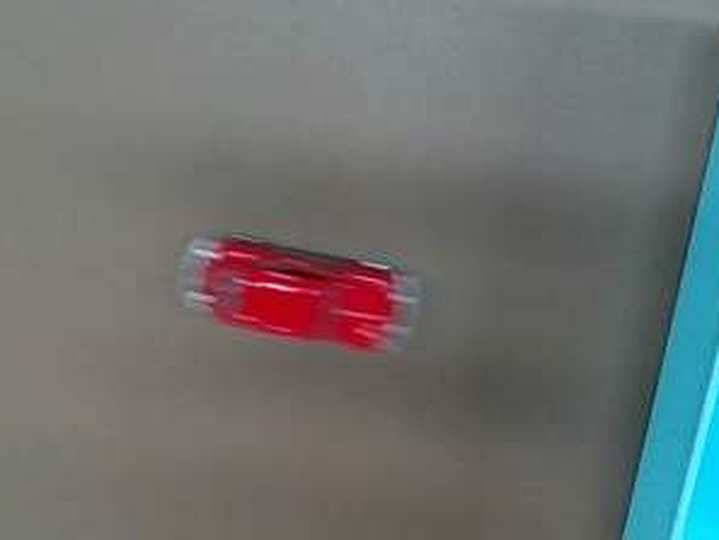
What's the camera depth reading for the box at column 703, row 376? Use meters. 0.429
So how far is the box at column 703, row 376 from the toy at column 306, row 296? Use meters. 0.199
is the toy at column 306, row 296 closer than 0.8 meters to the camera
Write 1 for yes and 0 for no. 1
